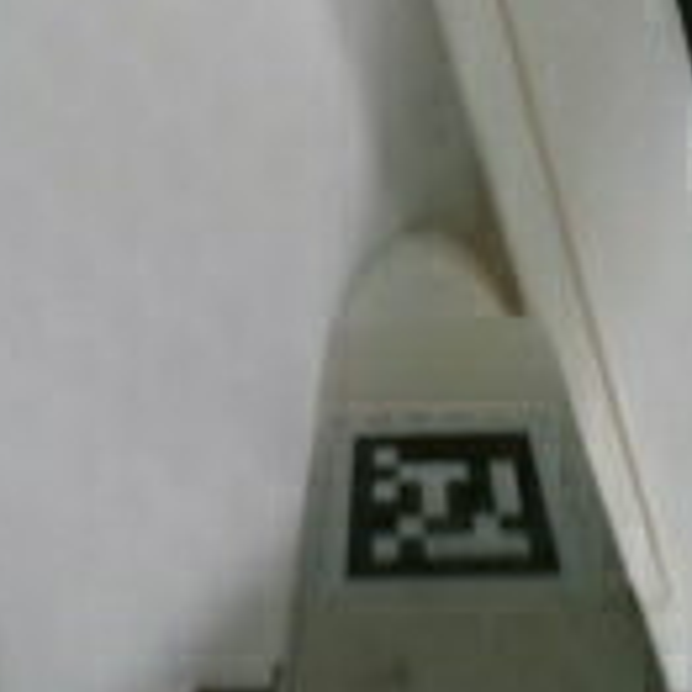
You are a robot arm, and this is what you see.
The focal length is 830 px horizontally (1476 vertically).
(1) What depth would a depth sensor at the camera report for pixel x=356, y=176? In centimeters, please. Digits only.
Solution: 14
(2) How far apart, point to point, are pixel x=161, y=139 and pixel x=641, y=594? In centimeters, please. Digits only.
Solution: 9
(3) Depth-wise, which is further back, pixel x=18, y=298 or pixel x=641, y=372?
Solution: pixel x=18, y=298
(4) Distance between pixel x=150, y=23 and pixel x=18, y=298 please
In centimeters, please. Digits only.
Solution: 3
(5) What distance is pixel x=641, y=594 from the camera at? In centimeters, please. Digits only.
Solution: 13
